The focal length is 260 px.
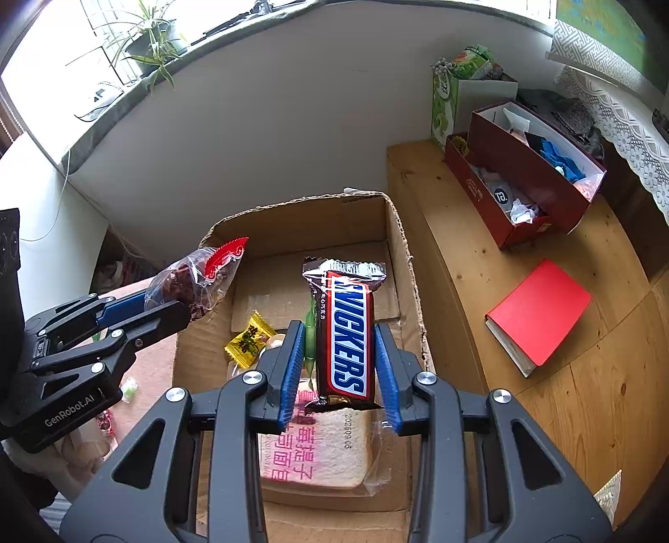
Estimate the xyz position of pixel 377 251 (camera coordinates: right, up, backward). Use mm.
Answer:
(37, 11, -230)

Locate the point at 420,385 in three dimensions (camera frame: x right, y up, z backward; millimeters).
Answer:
(27, -40, -74)

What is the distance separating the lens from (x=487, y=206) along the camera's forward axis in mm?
471

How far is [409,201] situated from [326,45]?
0.433 metres

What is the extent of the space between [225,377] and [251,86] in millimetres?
568

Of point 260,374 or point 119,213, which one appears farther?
point 119,213

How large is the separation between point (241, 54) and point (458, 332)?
0.723m

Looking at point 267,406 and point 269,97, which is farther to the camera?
point 269,97

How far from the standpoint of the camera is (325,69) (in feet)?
1.498

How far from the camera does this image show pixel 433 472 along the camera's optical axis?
0.135ft

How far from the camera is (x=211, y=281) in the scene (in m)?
0.134

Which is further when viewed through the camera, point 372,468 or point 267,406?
point 372,468

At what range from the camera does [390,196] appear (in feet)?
2.665

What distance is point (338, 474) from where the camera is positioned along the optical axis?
120 millimetres

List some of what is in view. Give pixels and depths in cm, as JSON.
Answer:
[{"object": "red book", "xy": [539, 311], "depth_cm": 35.5}, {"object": "yellow sweet", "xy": [249, 341], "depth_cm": 20.6}, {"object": "dark red box", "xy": [522, 179], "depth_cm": 40.8}, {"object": "small green candy", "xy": [310, 338], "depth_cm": 11.6}, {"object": "open cardboard box", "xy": [401, 250], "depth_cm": 17.4}]

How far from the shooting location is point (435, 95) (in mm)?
532

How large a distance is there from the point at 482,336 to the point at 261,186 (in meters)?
0.686

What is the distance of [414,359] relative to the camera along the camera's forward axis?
0.091 meters
